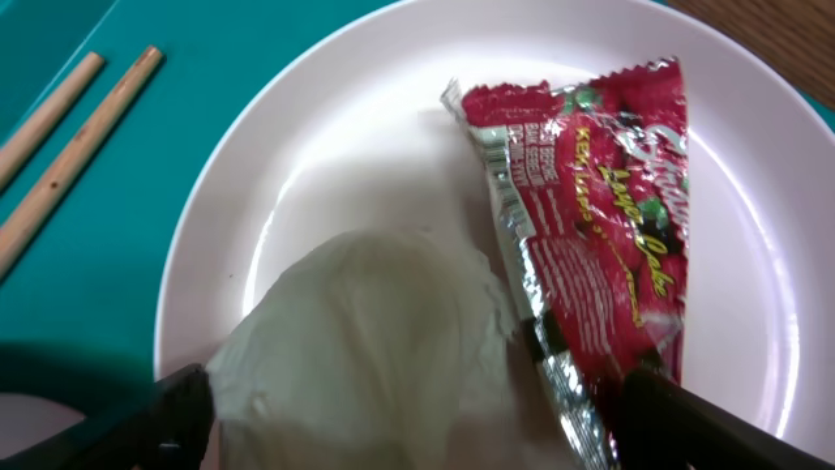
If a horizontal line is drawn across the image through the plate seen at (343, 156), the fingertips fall below it.
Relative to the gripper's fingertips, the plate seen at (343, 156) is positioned 2.0 cm to the left, 4.1 cm up and 4.5 cm forward.
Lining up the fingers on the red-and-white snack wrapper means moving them 4.0 cm to the right and 4.8 cm up.
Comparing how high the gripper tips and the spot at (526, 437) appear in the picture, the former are higher.
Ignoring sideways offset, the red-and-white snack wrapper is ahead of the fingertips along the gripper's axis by 3.0 cm.
